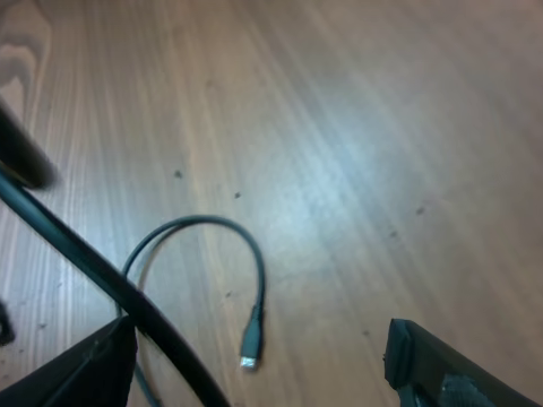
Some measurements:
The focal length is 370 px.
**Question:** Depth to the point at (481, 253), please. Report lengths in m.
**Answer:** Depth: 0.272m.

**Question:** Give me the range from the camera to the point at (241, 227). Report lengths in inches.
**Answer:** Around 12.9in.

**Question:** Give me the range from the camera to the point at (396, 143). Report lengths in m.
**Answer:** Its depth is about 0.328m.

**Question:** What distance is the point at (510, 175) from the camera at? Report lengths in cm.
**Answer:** Its depth is about 29.1cm.

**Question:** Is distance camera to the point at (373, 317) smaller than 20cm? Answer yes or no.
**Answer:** no

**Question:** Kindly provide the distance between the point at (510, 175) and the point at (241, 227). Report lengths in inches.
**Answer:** It's about 8.8in.

